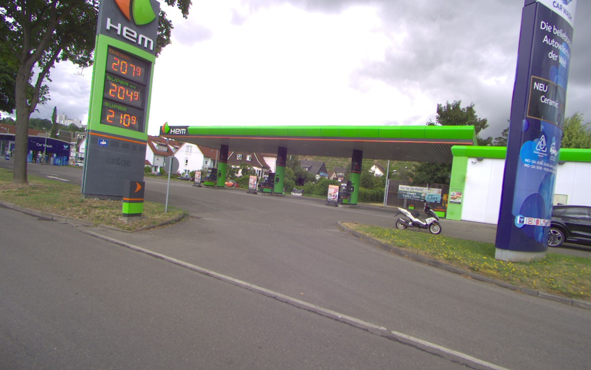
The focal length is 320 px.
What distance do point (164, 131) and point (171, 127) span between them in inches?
45.7

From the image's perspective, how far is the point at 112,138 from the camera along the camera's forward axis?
1138cm

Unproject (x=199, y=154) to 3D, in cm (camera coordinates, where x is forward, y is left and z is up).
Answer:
(7408, 2227, 671)

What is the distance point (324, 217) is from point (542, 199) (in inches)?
334

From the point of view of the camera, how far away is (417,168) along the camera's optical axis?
136 feet

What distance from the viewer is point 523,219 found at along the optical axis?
815 centimetres

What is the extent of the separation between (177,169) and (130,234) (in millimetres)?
3249

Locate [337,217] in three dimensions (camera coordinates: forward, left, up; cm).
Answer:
(1564, -205, -154)

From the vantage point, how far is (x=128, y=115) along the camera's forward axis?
39.3 ft

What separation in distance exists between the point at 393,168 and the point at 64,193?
2391 inches

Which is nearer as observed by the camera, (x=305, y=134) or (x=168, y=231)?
(x=168, y=231)

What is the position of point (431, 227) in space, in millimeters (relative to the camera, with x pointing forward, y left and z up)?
(12830, -5428, -1647)

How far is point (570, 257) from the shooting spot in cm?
945

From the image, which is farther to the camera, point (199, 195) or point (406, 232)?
point (199, 195)

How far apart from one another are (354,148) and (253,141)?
891 cm

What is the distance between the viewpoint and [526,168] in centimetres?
813

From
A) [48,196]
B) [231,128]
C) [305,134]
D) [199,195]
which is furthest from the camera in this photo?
[231,128]

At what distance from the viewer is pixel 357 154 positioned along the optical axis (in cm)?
2640

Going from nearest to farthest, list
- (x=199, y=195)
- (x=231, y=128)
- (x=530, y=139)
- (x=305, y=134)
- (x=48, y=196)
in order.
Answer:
1. (x=530, y=139)
2. (x=48, y=196)
3. (x=199, y=195)
4. (x=305, y=134)
5. (x=231, y=128)

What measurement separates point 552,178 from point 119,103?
13859 millimetres

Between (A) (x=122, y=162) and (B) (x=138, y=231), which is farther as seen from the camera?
(A) (x=122, y=162)

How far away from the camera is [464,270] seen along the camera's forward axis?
7.36 m

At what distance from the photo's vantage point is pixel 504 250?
8165mm
